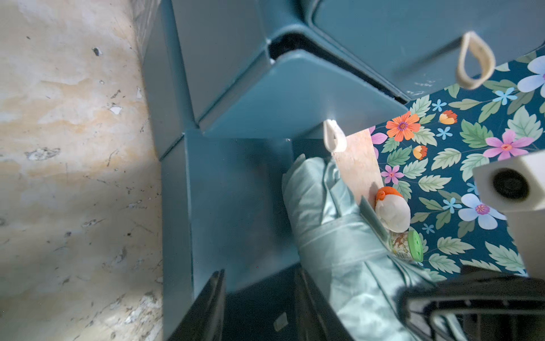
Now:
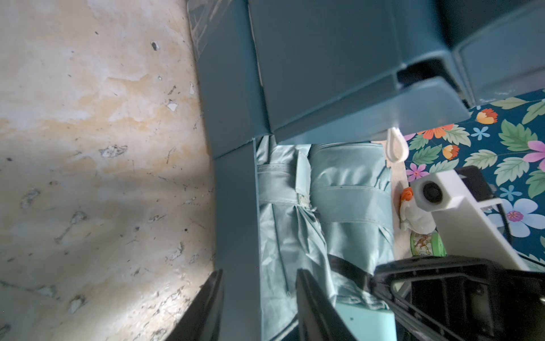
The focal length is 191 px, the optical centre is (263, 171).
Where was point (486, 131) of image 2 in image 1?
[449, 131]
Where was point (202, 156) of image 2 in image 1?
[150, 158]
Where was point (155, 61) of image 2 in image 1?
[96, 66]
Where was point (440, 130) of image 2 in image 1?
[409, 132]
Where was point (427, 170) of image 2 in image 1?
[400, 170]
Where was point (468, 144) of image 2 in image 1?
[435, 144]
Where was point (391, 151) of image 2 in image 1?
[329, 143]
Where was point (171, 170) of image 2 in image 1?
[113, 172]
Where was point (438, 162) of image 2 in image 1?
[410, 162]
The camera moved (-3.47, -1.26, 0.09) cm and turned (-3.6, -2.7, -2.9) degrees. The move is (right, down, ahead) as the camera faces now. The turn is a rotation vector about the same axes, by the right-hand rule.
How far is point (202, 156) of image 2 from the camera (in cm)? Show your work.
Match in image 1: (150, 158)
Lens distortion: small
Corrected for the turn = (150, 158) rotated by (3.6, 2.7, 2.9) degrees = (162, 141)
Disparity in x = 162 - 202 = -40 px
Pixels from centre = 162 - 263 = -101 px
Depth = (focal length * move right - pixels from centre * move ahead) / disparity = (191 * (-3.47) - (-101) * 0.09) / (-40) = (-662.77 - (-9.09)) / (-40) = -653.68 / (-40) = 16.3 cm
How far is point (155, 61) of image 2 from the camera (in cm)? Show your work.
Match in image 1: (96, 66)
Lens distortion: small, but non-square pixels can throw off triangulation
Estimated depth: about 14.9 cm
